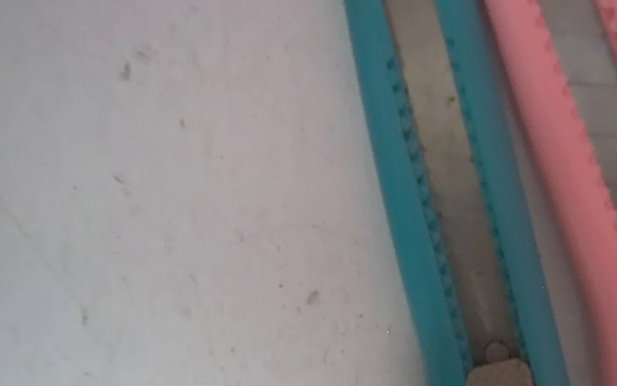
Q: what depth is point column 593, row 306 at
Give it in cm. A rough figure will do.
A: ~10 cm
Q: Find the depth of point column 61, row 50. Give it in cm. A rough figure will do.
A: ~14 cm
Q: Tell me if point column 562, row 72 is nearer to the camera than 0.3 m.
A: yep
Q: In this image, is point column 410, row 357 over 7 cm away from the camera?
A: yep
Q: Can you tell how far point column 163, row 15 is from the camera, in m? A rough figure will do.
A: ~0.13 m
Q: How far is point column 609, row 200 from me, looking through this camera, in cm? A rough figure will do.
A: ~10 cm
